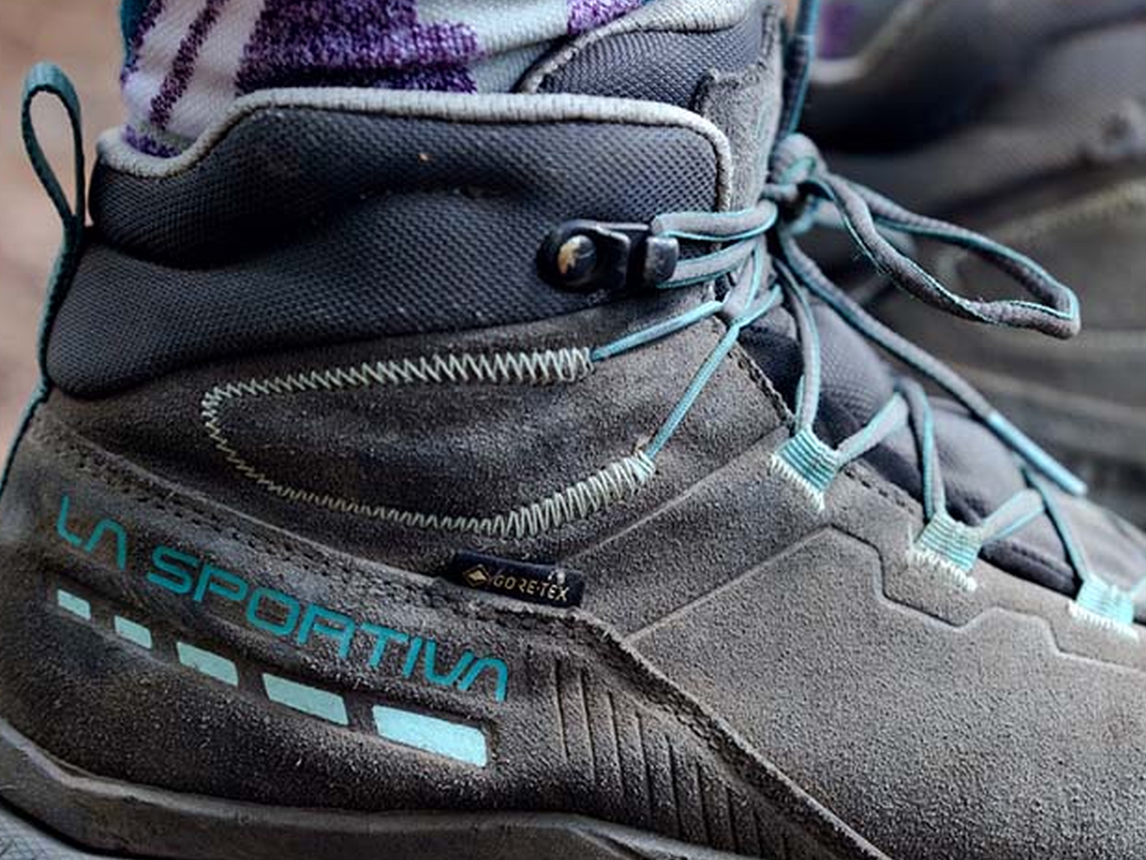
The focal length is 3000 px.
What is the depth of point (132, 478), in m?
0.465
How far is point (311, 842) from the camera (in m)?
0.474
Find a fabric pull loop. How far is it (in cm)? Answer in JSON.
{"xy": [54, 184], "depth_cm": 46.4}
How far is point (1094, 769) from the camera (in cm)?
48.1
